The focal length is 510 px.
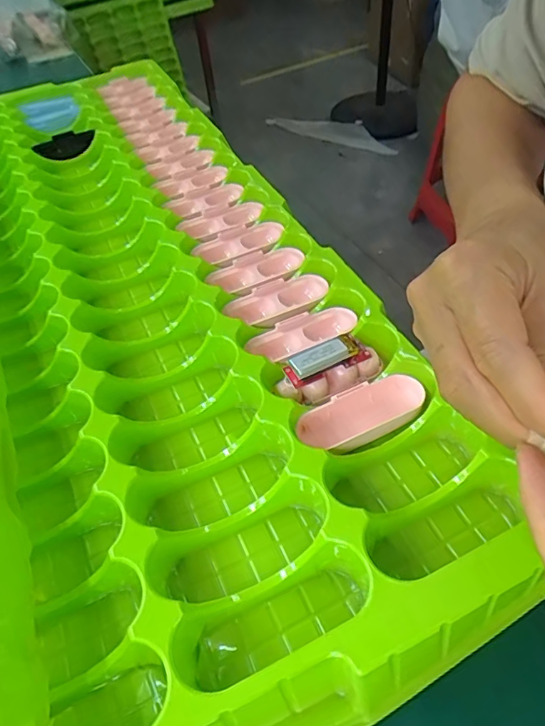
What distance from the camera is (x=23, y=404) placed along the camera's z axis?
0.27m

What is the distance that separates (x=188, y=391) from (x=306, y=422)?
73mm

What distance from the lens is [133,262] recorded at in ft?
1.13

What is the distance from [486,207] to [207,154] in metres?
0.23

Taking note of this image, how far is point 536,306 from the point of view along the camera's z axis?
0.638ft

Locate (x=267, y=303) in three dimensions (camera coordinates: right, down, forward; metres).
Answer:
(-0.003, -0.035, 0.295)

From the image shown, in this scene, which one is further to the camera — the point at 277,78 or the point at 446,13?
the point at 277,78

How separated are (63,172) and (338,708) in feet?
1.34

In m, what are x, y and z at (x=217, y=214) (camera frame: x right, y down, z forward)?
(-0.037, -0.102, 0.348)

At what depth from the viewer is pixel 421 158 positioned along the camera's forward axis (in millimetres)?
1584

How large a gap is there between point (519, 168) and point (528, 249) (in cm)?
8.6

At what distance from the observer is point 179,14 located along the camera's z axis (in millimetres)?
1095

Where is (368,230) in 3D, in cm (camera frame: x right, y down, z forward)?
(28.3, -39.1, 150.1)

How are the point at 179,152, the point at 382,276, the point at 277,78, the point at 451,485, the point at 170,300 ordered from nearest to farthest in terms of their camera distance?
the point at 451,485 → the point at 170,300 → the point at 179,152 → the point at 382,276 → the point at 277,78

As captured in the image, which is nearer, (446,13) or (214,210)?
(214,210)

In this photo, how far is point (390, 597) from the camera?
0.560 feet

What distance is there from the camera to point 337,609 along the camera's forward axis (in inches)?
7.65

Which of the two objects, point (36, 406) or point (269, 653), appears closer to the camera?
point (269, 653)

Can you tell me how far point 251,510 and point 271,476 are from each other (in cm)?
2.1

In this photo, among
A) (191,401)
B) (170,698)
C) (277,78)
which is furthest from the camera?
(277,78)

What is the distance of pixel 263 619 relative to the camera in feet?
0.63

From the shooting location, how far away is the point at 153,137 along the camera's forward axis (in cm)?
41.4

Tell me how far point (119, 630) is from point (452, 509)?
5.63 inches
